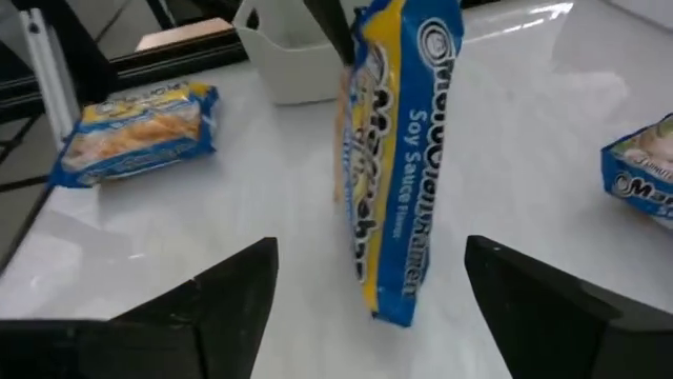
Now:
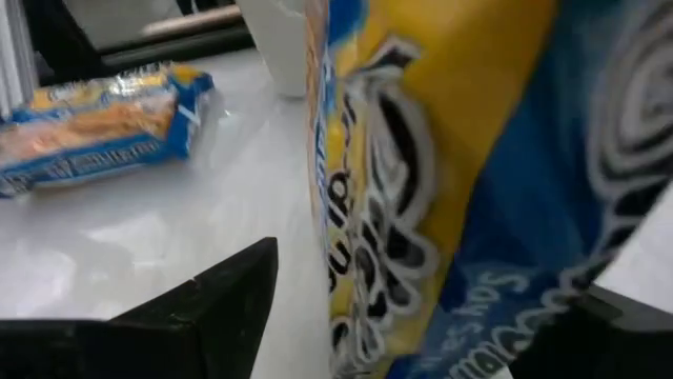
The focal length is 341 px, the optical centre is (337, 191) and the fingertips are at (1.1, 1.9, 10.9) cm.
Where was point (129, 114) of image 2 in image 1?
[171, 123]
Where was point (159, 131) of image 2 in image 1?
[194, 135]
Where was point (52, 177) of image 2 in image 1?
[118, 172]
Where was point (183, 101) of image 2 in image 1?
[203, 111]
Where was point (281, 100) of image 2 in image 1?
[274, 107]
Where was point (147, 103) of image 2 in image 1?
[180, 114]
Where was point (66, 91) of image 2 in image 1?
[111, 107]
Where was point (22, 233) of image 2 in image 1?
[99, 214]
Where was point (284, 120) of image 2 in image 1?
[278, 121]
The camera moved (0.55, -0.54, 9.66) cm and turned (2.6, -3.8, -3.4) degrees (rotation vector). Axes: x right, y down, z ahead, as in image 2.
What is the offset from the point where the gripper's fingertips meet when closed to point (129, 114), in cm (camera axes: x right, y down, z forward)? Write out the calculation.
Same point in image 1: (171, 123)
Lens distortion: small
Without the rotation = (171, 123) rotated by (-2.6, 3.8, 3.4) degrees = (203, 132)
Disparity in x = 203 - 129 = 74 px
Pixels from centre = 203 - 337 = -134 px
Depth = (focal length * move right - pixels from centre * move ahead) / disparity = (341 * 0.55 - (-134) * 9.66) / 74 = (187.55 - (-1294.44)) / 74 = 1481.99 / 74 = 20.0 cm
Right of the camera: about -12.4 cm
Down from the camera: about -4.6 cm
Offset = (right, down, depth) - fingertips = (-12.4, -4.6, 20.0) - (1.1, 1.9, 10.9) = (-13.5, -6.5, 9.1) cm
Between the fingers? no
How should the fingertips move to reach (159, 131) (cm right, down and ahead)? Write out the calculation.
Same point in image 1: (194, 135)
Lens distortion: small
Without the rotation = (194, 135) rotated by (-2.6, 3.8, 3.4) degrees = (224, 145)
Disparity in x = 224 - 159 = 65 px
Pixels from centre = 224 - 337 = -113 px
Depth = (focal length * move right - pixels from centre * move ahead) / disparity = (341 * 0.55 - (-113) * 9.66) / 65 = (187.55 - (-1091.58)) / 65 = 1279.13 / 65 = 19.7 cm
Right of the camera = (x - centre x) * depth / focal length = (159 - 337) * 19.7 / 341 = -10.3 cm
Down from the camera = (y - centre y) * depth / focal length = (131 - 191) * 19.7 / 341 = -3.5 cm
Offset = (right, down, depth) - fingertips = (-10.3, -3.5, 19.7) - (1.1, 1.9, 10.9) = (-11.4, -5.4, 8.8) cm
Between the fingers? no
